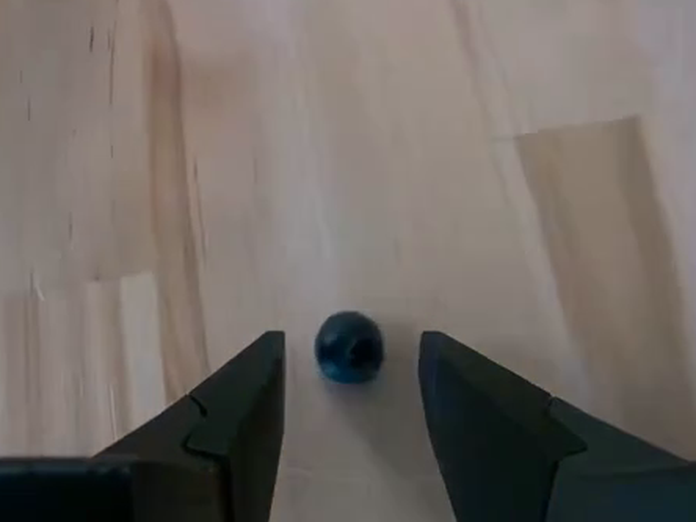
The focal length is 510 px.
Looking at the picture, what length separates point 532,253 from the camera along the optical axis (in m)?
0.124

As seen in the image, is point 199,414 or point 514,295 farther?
point 514,295

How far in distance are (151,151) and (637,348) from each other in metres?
0.128

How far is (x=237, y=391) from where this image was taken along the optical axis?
7.5cm

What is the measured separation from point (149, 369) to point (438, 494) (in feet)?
0.233

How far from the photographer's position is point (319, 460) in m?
0.111

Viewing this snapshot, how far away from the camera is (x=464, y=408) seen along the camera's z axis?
0.083 m

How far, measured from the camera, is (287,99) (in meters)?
0.136

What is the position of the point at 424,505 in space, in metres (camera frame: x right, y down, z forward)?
(0.016, 0.052, 0.109)

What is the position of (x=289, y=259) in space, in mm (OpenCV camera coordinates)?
(-15, 0, 124)

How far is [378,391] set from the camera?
4.54 inches

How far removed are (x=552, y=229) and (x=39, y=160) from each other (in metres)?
0.135

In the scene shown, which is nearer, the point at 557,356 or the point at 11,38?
the point at 557,356

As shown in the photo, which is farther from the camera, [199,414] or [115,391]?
[115,391]

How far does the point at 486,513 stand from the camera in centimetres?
7.6

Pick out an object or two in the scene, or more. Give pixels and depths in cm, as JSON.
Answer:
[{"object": "small dark berry", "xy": [348, 347], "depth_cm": 10.6}]

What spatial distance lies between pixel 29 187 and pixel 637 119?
0.160 meters

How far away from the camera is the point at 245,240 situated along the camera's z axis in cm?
12.6
